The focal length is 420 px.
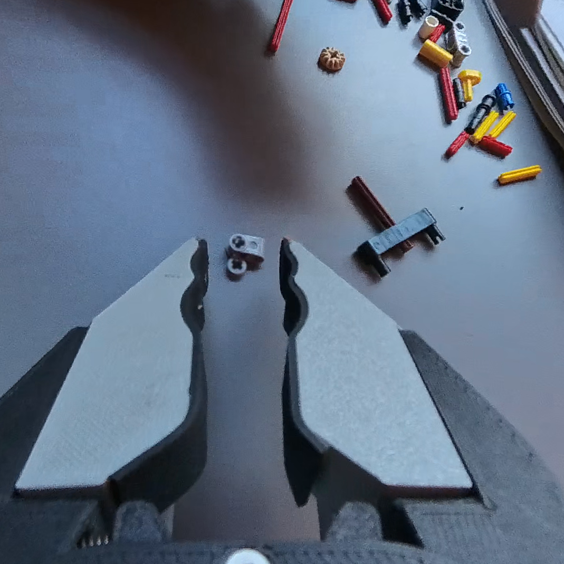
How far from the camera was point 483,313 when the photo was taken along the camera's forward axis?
18.8cm

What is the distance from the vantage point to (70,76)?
17.7 cm

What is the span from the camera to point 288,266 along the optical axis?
12.5 cm

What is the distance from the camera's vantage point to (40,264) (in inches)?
5.83

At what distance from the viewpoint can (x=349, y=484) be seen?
0.221 ft

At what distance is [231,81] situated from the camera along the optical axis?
19.7 centimetres

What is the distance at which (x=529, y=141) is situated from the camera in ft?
0.754

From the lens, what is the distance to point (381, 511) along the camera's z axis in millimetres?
65

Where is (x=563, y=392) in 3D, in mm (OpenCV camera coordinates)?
(113, 45, 184)

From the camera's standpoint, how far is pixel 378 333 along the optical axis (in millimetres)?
96

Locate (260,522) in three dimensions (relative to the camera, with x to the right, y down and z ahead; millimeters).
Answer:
(-8, 79, 139)

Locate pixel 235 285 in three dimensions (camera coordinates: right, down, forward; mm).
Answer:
(-19, 2, 164)
